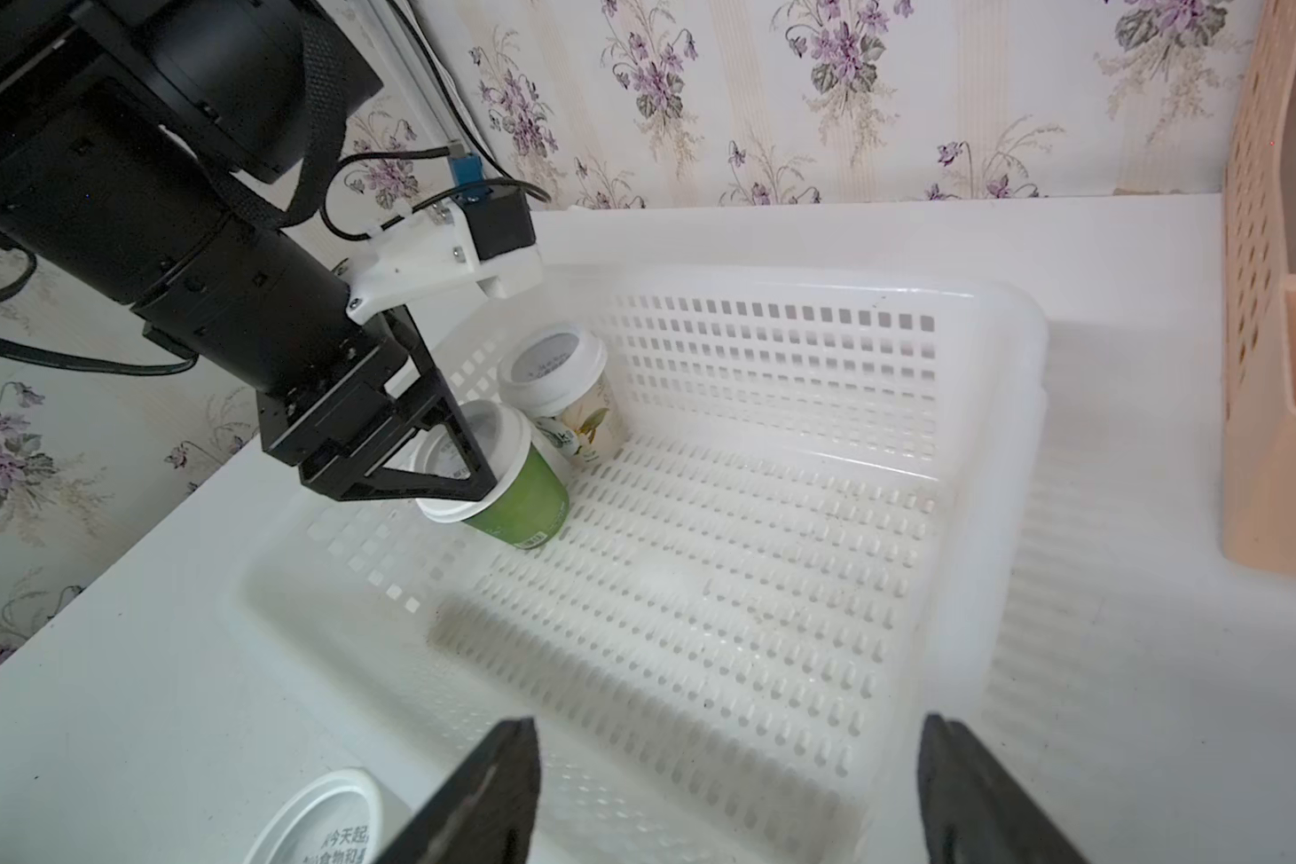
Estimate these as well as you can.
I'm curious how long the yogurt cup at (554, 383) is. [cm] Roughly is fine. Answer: 9 centimetres
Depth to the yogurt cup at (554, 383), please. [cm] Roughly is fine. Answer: 38 centimetres
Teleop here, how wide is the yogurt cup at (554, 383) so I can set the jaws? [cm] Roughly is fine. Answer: 6 centimetres
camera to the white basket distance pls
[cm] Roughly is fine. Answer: 32 centimetres
